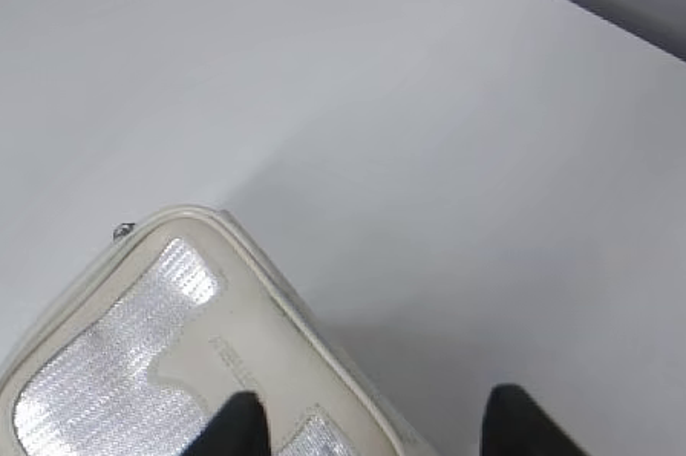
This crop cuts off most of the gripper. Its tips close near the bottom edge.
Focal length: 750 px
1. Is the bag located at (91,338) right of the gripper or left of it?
left
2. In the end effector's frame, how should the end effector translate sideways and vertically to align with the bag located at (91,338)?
left 116 mm, down 75 mm
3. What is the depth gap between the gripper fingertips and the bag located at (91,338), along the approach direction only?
~184 mm
